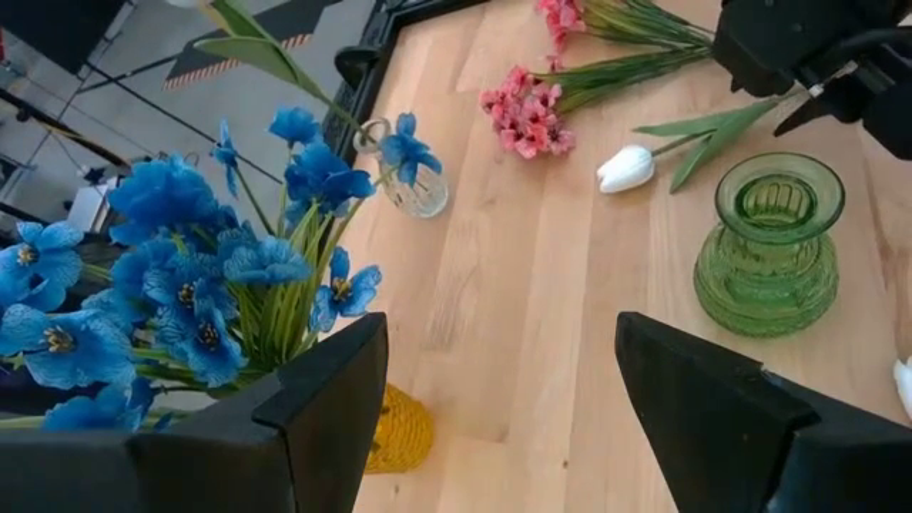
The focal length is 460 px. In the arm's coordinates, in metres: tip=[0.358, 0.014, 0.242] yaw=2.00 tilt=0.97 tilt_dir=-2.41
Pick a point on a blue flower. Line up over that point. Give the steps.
Blue flower: at (406, 154)
Spot straight below the gripper: (628, 473)
Offset right in the image ≈ -0.058 m
Offset up in the image ≈ 0.123 m
Image right, in the arm's axes = (cos(yaw), sin(yaw)) = (cos(2.00), sin(2.00)) = (-0.416, 0.909)
Image up, in the arm's axes = (-sin(yaw), cos(yaw)) = (-0.909, -0.416)
Move = offset right × image right + offset up × image up = -0.058 × (-0.416, 0.909) + 0.123 × (-0.909, -0.416) = (-0.088, -0.104) m
Goal = tip + move = (0.358, 0.014) + (-0.088, -0.104) = (0.270, -0.090) m
Distance to move = √((-0.088)² + (-0.104)²) = 0.136 m
Lined up before moving (within 0.02 m)? 0.136 ≥ 0.02, so no
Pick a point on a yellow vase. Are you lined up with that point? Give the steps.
Yellow vase: at (403, 436)
Spot straight below the gripper: (628, 473)
Offset right in the image ≈ -0.151 m
Offset up in the image ≈ 0.030 m
Image right, in the arm's axes = (cos(yaw), sin(yaw)) = (cos(2.00), sin(2.00)) = (-0.416, 0.909)
Image up, in the arm's axes = (-sin(yaw), cos(yaw)) = (-0.909, -0.416)
Move = offset right × image right + offset up × image up = -0.151 × (-0.416, 0.909) + 0.030 × (-0.909, -0.416) = (0.036, -0.150) m
Goal = tip + move = (0.358, 0.014) + (0.036, -0.150) = (0.394, -0.136) m
Distance to move = √(0.036² + (-0.150)²) = 0.154 m
Lined up (within 0.02 m)? 0.154 ≥ 0.02, so no
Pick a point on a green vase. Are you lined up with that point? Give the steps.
Green vase: at (764, 271)
Spot straight below the gripper: (628, 473)
Offset right in the image ≈ 0.095 m
Offset up in the image ≈ 0.082 m
Image right, in the arm's axes = (cos(yaw), sin(yaw)) = (cos(2.00), sin(2.00)) = (-0.416, 0.909)
Image up, in the arm's axes = (-sin(yaw), cos(yaw)) = (-0.909, -0.416)
Move = offset right × image right + offset up × image up = 0.095 × (-0.416, 0.909) + 0.082 × (-0.909, -0.416) = (-0.114, 0.052) m
Goal = tip + move = (0.358, 0.014) + (-0.114, 0.052) = (0.244, 0.066) m
Distance to move = √((-0.114)² + 0.052²) = 0.125 m
Lined up (within 0.02 m)? 0.125 ≥ 0.02, so no
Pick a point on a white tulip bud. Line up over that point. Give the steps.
White tulip bud: at (629, 170)
Spot straight below the gripper: (628, 473)
Offset right in the image ≈ 0.045 m
Offset up in the image ≈ 0.223 m
Image right, in the arm's axes = (cos(yaw), sin(yaw)) = (cos(2.00), sin(2.00)) = (-0.416, 0.909)
Image up, in the arm's axes = (-sin(yaw), cos(yaw)) = (-0.909, -0.416)
Move = offset right × image right + offset up × image up = 0.045 × (-0.416, 0.909) + 0.223 × (-0.909, -0.416) = (-0.221, -0.052) m
Goal = tip + move = (0.358, 0.014) + (-0.221, -0.052) = (0.137, -0.038) m
Distance to move = √((-0.221)² + (-0.052)²) = 0.227 m
Lined up before moving (within 0.02 m)? 0.227 ≥ 0.02, so no
